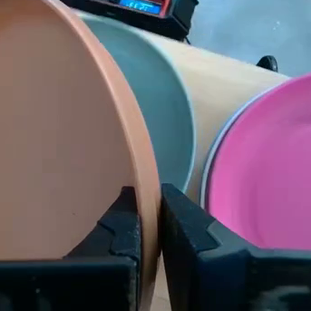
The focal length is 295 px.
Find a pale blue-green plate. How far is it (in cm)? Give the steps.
Location: (173, 121)
Edge pixels: (118, 21), (191, 171)
Size in the image = √((191 - 118)² + (171 - 21)²) = 167 px
True size ≈ 12.4 cm
Distance from the camera = focal length · true size / size in the image = 295 · 12.4 / 167 = 21.9 cm
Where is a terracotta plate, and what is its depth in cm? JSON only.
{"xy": [42, 129], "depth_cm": 15.7}
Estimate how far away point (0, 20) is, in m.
0.155
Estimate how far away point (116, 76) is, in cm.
9.5
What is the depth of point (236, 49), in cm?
133.7
